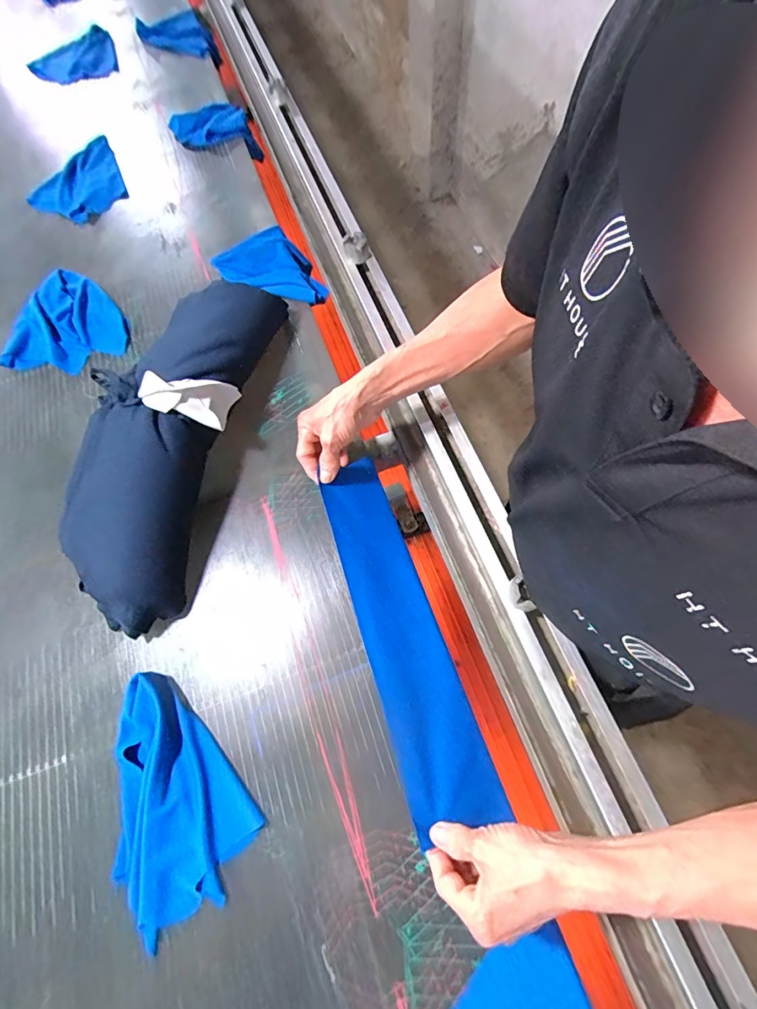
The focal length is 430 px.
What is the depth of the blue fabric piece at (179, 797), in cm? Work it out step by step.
Endpoints: (152, 672), (152, 956)
Physical size ≈ 29.5 cm
Size in pixels = 956 - 672 = 284 px
Depth = focal length * physical size / size in pixels = 430 * 29.5 / 284 = 44.7 cm
